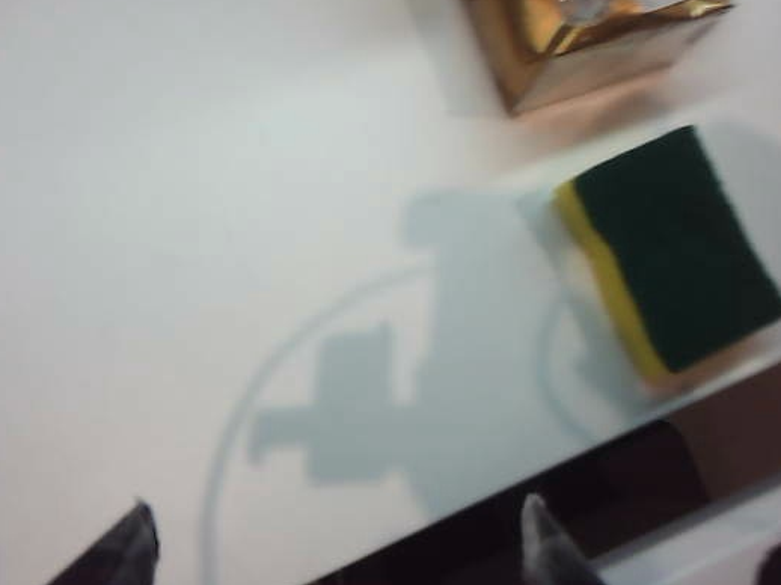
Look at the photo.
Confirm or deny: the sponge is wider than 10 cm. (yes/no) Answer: No
